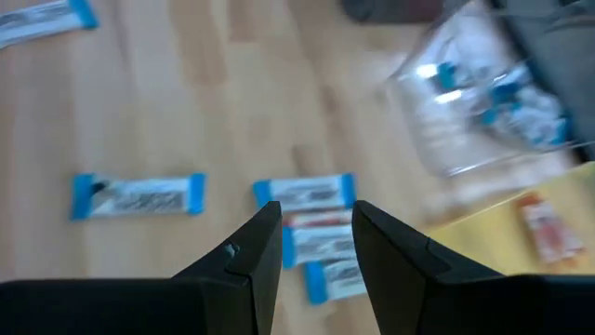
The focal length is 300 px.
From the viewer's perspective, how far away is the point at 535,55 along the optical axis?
17.88 inches

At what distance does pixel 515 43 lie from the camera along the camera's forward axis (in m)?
0.47

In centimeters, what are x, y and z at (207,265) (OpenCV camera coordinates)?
(-1.8, 2.0, 6.2)

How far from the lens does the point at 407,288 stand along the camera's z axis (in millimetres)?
70

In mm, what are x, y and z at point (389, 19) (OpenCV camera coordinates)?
(121, -190, 392)

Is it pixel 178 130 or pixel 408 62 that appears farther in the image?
pixel 408 62

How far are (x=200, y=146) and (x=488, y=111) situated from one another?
34.5 cm

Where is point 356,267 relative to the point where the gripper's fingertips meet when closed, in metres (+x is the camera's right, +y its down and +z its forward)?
(0.042, 0.071, 0.156)

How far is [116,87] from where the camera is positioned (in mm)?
271

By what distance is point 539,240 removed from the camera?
0.34 meters

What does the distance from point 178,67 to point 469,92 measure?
0.36 meters

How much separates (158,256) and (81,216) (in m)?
0.06

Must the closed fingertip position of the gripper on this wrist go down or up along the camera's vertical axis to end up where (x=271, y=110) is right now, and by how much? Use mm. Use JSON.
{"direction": "up", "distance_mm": 75}

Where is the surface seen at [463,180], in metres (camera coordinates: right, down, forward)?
(0.193, 0.017, 0.348)

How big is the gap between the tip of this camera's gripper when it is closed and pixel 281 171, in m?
0.18

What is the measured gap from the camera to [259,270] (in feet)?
0.21

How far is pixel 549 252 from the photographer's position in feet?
1.09

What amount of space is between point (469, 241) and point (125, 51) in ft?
1.30

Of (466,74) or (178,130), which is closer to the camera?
(178,130)

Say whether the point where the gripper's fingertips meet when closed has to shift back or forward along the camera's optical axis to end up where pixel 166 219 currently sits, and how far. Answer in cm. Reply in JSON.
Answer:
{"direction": "forward", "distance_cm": 13.6}

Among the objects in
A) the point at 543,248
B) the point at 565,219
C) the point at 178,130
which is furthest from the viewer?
the point at 565,219

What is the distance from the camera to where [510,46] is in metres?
0.47

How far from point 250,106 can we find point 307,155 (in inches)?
2.95

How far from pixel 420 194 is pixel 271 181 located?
164 mm

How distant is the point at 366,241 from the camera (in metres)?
0.10

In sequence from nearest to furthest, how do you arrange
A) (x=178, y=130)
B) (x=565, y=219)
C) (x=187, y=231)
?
1. (x=187, y=231)
2. (x=178, y=130)
3. (x=565, y=219)

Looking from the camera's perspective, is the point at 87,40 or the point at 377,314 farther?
the point at 87,40
